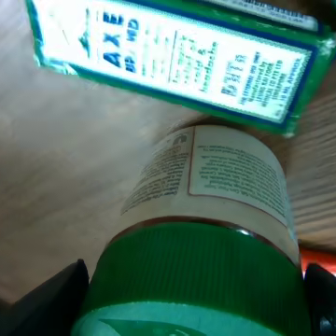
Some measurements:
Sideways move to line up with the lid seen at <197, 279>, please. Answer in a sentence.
My estimate is 0.1 cm to the right.

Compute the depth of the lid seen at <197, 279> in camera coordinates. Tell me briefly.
Maybe 6.4 cm.

